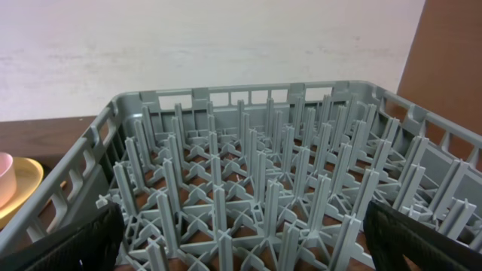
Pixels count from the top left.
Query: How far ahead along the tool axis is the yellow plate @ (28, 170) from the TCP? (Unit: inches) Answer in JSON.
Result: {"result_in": 9.8}
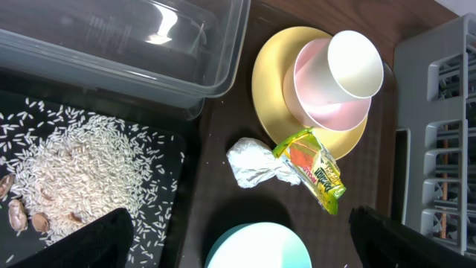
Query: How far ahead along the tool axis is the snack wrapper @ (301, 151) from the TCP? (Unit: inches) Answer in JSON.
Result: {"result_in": 6.7}
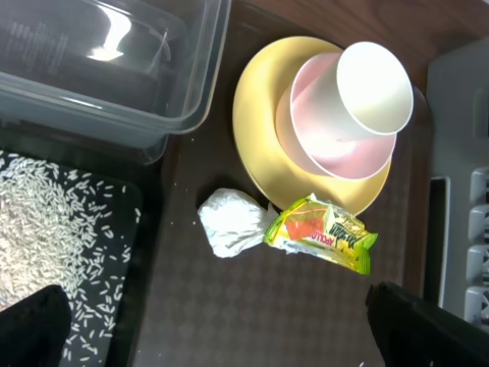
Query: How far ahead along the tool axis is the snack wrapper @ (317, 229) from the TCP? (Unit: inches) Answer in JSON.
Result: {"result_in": 6.9}
